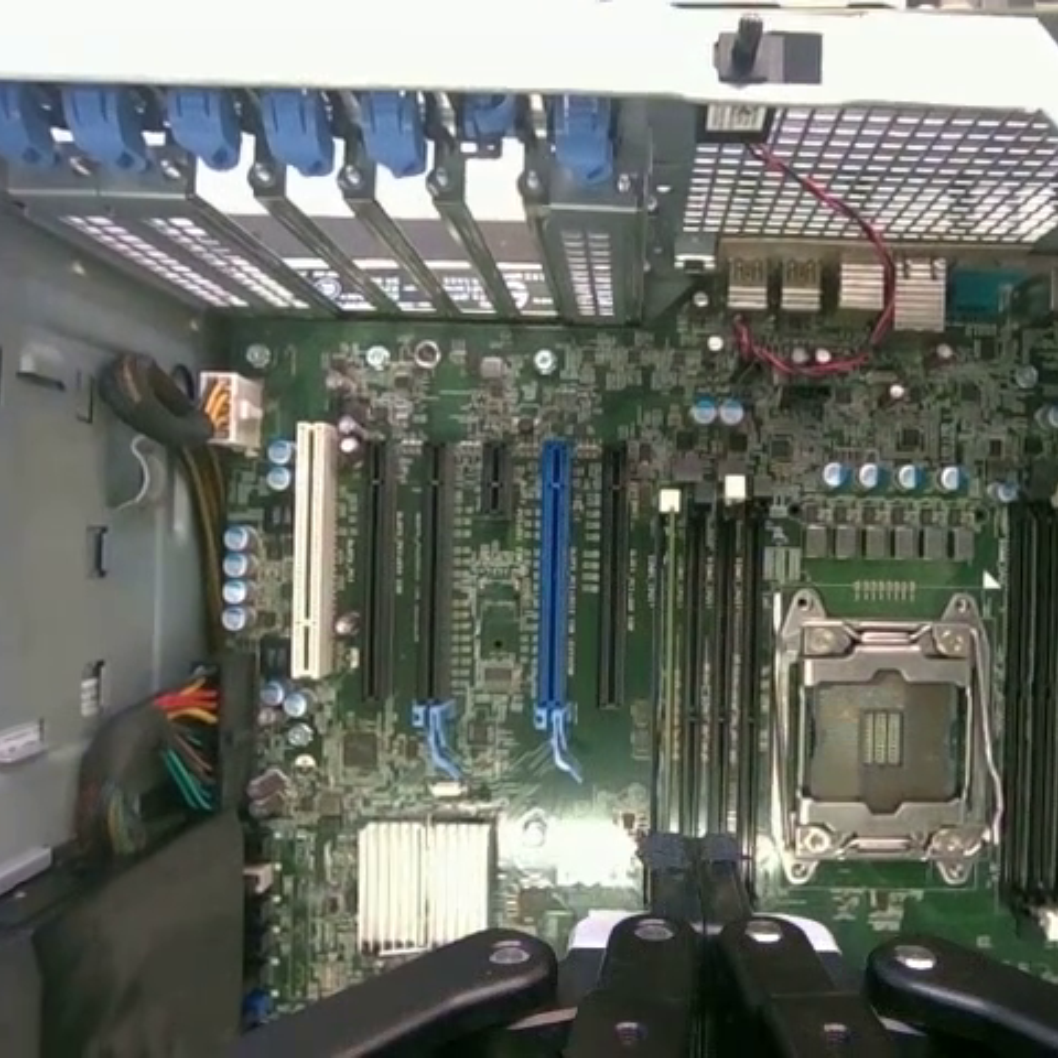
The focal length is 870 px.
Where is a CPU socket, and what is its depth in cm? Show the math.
Position in the image: (884, 726)
Edge pixels: (885, 857), (888, 619)
Size in the image = sqrt((888 - 885)**2 + (857 - 619)**2) = 238 px
True size ~ 8.3 cm
Depth = focal length * true size / size in the image = 870 * 8.3 / 238 = 30.3 cm
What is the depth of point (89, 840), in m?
0.23
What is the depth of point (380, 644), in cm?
29.7
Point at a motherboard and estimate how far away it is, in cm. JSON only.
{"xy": [576, 594], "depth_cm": 30.5}
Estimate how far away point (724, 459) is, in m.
0.31
